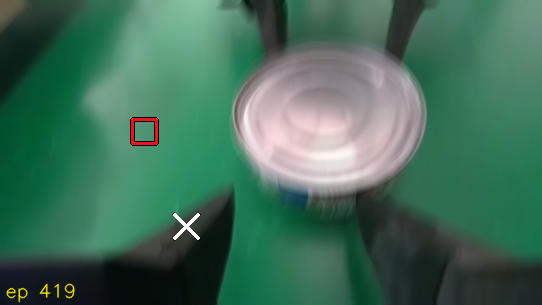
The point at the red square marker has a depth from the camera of 175 mm.
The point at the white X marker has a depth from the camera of 72 mm.
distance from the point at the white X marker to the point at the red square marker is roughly 123 mm
